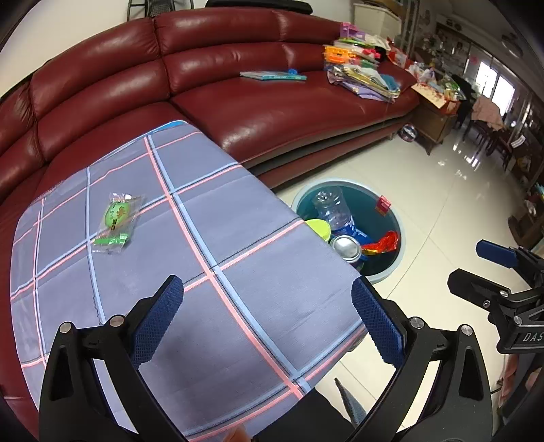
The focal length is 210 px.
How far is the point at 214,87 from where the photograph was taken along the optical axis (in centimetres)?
79.0

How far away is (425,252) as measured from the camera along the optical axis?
2.676 feet

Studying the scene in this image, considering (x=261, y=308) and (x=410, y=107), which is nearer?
(x=261, y=308)

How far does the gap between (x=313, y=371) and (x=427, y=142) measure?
2114 mm

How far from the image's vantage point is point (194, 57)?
2.436 ft

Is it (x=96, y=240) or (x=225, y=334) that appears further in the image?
(x=96, y=240)

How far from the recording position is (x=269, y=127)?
0.607m

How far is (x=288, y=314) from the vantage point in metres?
0.215

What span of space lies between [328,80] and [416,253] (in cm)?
103.3

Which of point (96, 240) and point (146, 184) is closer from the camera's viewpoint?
point (96, 240)

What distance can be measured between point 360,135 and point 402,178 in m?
0.470

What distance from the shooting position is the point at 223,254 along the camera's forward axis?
0.255 m

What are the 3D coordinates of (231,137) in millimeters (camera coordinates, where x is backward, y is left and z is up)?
(-558, 100, 240)

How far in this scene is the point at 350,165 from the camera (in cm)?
114.4

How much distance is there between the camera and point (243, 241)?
10.54 inches

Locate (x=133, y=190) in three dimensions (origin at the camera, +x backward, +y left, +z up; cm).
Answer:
(-31.7, 23.7, 5.5)

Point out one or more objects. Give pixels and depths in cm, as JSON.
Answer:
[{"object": "table", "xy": [238, 279], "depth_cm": 23.7}]

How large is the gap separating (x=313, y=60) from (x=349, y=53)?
252 millimetres
